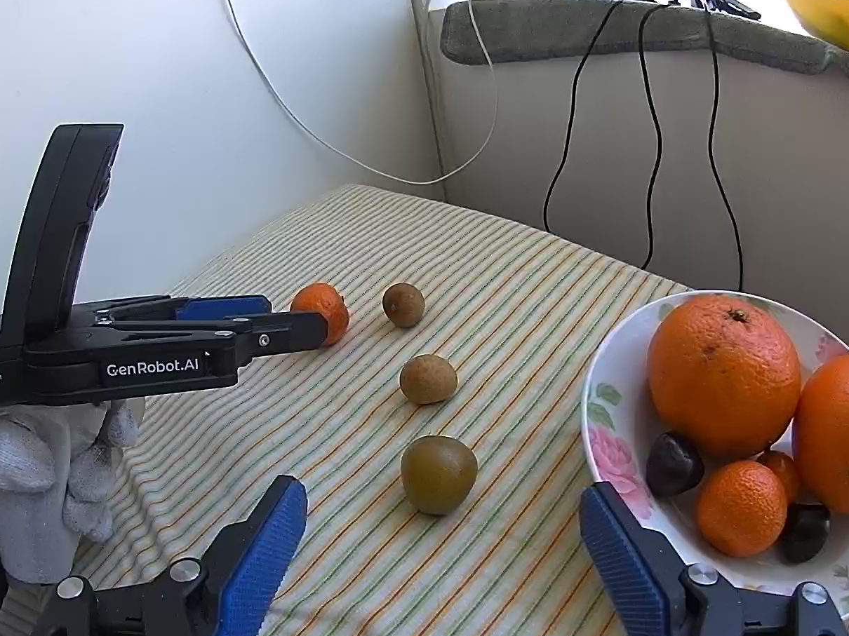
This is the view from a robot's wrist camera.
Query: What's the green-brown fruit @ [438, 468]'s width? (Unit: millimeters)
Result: 30 millimetres wide.
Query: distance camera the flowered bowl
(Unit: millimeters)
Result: Looks like 168 millimetres.
